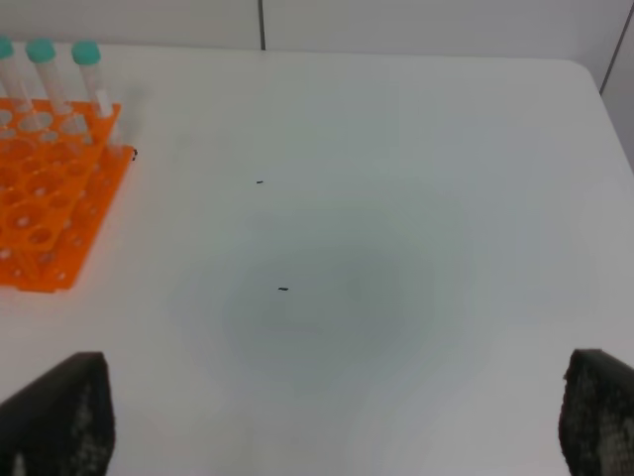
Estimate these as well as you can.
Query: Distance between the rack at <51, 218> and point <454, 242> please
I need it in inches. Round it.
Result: About 12 inches.
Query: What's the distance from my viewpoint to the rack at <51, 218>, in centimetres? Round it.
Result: About 44 centimetres.
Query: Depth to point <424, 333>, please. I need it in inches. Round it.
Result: About 17 inches.
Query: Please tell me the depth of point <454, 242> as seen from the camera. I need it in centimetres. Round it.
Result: About 50 centimetres.
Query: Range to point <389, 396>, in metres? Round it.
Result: About 0.41 metres.
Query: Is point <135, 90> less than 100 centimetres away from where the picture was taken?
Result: Yep.
